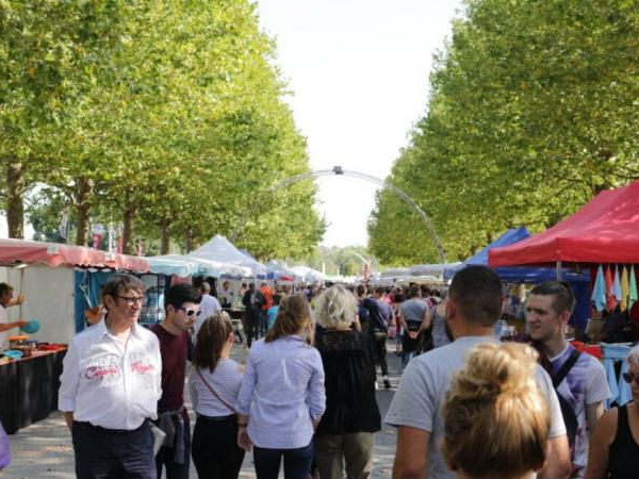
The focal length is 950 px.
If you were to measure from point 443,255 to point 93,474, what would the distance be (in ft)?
167

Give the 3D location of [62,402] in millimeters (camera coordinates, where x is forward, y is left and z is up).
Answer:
(5075, 1374, -873)

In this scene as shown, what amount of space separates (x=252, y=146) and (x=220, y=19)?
7341mm

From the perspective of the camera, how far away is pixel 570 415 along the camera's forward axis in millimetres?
4494

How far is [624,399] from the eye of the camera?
935cm

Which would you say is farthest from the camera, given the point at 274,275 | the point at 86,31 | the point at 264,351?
the point at 274,275

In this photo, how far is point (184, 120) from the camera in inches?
1028

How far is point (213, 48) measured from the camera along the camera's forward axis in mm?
24908

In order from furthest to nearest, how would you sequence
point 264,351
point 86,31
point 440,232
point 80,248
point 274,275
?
1. point 440,232
2. point 274,275
3. point 80,248
4. point 86,31
5. point 264,351

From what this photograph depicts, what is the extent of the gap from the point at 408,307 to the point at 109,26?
24.3 ft

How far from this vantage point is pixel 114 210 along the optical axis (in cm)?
4168

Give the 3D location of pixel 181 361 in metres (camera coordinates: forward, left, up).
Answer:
(6.08, 0.88, -0.78)

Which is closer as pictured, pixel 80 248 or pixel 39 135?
pixel 80 248

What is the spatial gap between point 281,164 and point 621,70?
30.5 m

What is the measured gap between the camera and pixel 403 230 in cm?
6851

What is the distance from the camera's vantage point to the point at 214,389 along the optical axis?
607cm

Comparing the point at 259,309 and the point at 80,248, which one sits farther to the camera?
the point at 259,309

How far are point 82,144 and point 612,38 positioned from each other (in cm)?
1165

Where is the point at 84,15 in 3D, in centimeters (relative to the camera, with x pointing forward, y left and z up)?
(1182, 292, 279)

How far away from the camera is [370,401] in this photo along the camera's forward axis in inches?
252

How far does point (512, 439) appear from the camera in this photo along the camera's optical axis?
6.99 ft

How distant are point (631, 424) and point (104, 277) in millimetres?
16669

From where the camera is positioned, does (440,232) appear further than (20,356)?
Yes
